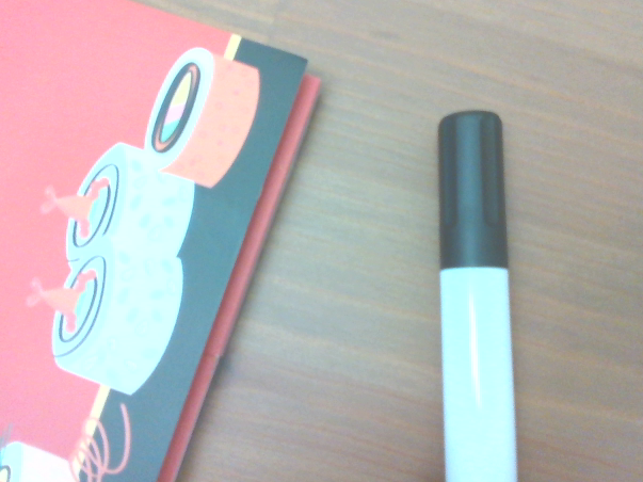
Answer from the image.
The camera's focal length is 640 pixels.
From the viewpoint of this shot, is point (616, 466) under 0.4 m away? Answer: Yes.
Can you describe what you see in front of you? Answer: A pinkish-red booklet with sushi illustrations and a dark stripe lies on the left of a brown wood-grain surface. To its right is a marker with a pale body and a black cap.
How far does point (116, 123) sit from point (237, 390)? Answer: 0.066 m.
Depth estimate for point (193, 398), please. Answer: 0.141 m.
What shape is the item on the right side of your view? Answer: It is a long, slim cylinder.
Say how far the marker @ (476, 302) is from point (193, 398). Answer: 0.063 m.
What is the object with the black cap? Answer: A marker
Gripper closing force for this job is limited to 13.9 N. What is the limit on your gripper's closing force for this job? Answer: 13.9 N
